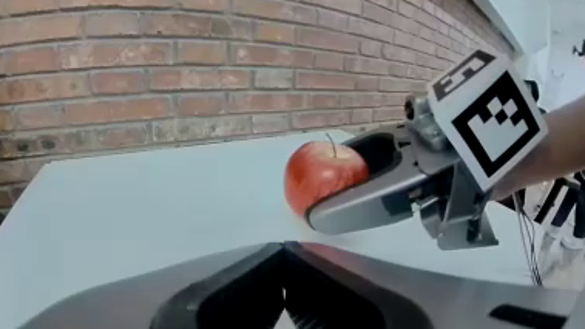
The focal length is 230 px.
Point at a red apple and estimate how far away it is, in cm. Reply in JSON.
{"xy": [321, 169], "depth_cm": 18.6}
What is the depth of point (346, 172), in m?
0.184
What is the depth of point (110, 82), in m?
0.412
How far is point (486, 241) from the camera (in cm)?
16.3
